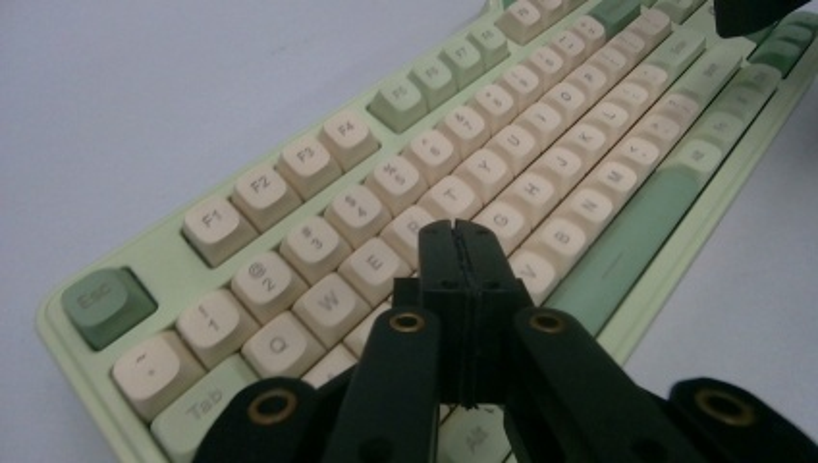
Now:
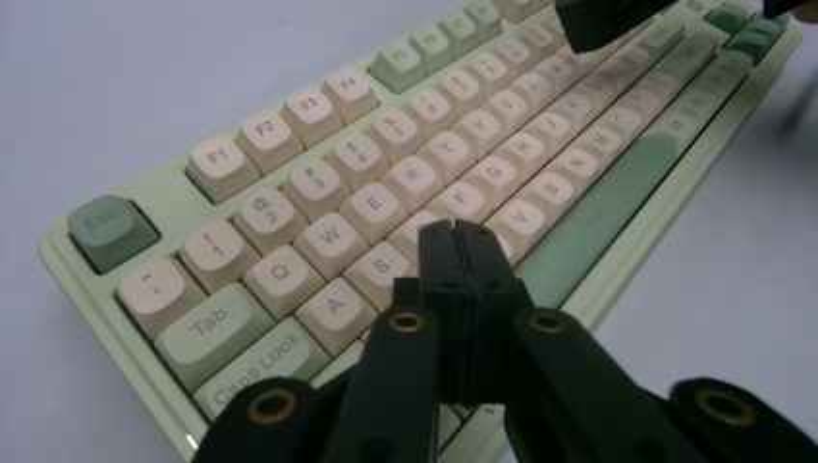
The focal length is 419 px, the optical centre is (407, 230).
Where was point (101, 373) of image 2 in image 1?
[104, 442]
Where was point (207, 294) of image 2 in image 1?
[205, 369]
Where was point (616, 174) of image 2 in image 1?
[631, 216]
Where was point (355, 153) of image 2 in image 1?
[354, 207]
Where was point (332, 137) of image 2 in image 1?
[331, 188]
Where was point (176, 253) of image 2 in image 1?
[172, 325]
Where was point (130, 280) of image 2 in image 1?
[124, 363]
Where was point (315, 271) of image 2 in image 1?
[315, 339]
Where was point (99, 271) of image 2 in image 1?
[95, 347]
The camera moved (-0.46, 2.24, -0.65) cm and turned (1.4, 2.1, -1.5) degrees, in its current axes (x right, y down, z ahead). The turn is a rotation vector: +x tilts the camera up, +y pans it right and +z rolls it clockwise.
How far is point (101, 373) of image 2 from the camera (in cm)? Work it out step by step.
Same point in image 1: (104, 442)
Lens distortion: small
With the camera's turn undone = (104, 442) rotated by (-1.4, -2.1, 1.5) degrees = (70, 453)
Parallax in y = 453 - 373 = 80 px
Pixels from centre = 453 - 230 = 223 px
Depth = (focal length * move down - pixels from centre * move ahead) / parallax = (419 * 2.24 - 223 * (-0.65)) / 80 = (938.56 - (-144.95)) / 80 = 1083.51 / 80 = 13.5 cm
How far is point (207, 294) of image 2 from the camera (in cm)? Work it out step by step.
Same point in image 1: (205, 369)
Lens distortion: small
With the camera's turn undone = (205, 369) rotated by (-1.4, -2.1, 1.5) degrees = (180, 378)
Parallax in y = 378 - 294 = 84 px
Pixels from centre = 378 - 230 = 148 px
Depth = (focal length * move down - pixels from centre * move ahead) / parallax = (419 * 2.24 - 148 * (-0.65)) / 84 = (938.56 - (-96.2)) / 84 = 1034.76 / 84 = 12.3 cm
